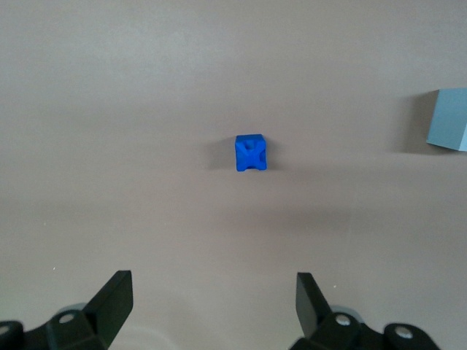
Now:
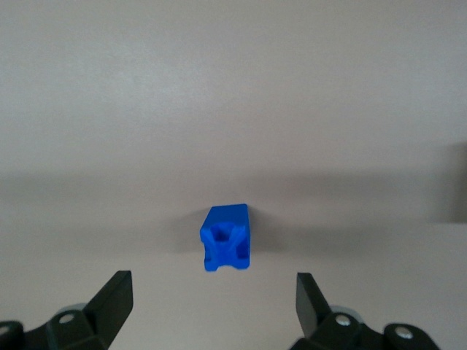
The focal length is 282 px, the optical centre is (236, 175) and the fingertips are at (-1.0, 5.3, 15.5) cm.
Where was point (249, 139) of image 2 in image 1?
[267, 86]
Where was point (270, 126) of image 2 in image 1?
[281, 77]
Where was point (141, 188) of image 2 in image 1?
[185, 120]
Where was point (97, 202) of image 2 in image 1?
[151, 129]
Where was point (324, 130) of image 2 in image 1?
[319, 82]
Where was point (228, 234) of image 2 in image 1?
[254, 146]
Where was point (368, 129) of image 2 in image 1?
[350, 82]
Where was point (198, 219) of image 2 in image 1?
[226, 144]
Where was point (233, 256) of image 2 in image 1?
[257, 159]
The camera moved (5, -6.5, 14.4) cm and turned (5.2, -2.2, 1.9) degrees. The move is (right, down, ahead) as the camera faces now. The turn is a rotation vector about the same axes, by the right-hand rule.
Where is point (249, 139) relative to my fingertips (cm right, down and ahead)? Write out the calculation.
Match in image 1: (267, 86)
Lens distortion: small
Without the rotation = (267, 86) rotated by (-5.2, 2.2, -1.9) degrees = (275, 112)
Parallax in y = 112 - 139 = -27 px
Pixels from centre = 112 - 175 = -63 px
Depth = (focal length * move down - pixels from centre * move ahead) / parallax = (282 * (-6.5) - (-63) * 14.4) / (-27) = (-1833 - (-907.2)) / (-27) = -925.8 / (-27) = 34.3 cm
Right of the camera = (x - centre x) * depth / focal length = (249 - 236) * 34.3 / 282 = 1.6 cm
Down from the camera = (y - centre y) * depth / focal length = (139 - 175) * 34.3 / 282 = -4.4 cm
Offset = (right, down, depth) - fingertips = (1.6, -4.4, 34.3) - (-1.0, 5.3, 15.5) = (2.6, -9.7, 18.8) cm
Between the fingers? no
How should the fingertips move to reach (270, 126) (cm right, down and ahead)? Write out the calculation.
Match in image 1: (281, 77)
Lens distortion: small
Without the rotation = (281, 77) rotated by (-5.2, 2.2, -1.9) degrees = (288, 103)
Parallax in y = 103 - 126 = -23 px
Pixels from centre = 103 - 175 = -72 px
Depth = (focal length * move down - pixels from centre * move ahead) / parallax = (282 * (-6.5) - (-72) * 14.4) / (-23) = (-1833 - (-1036.8)) / (-23) = -796.2 / (-23) = 34.6 cm
Right of the camera = (x - centre x) * depth / focal length = (270 - 236) * 34.6 / 282 = 4.2 cm
Down from the camera = (y - centre y) * depth / focal length = (126 - 175) * 34.6 / 282 = -6.0 cm
Offset = (right, down, depth) - fingertips = (4.2, -6.0, 34.6) - (-1.0, 5.3, 15.5) = (5.2, -11.3, 19.1) cm
Between the fingers? no
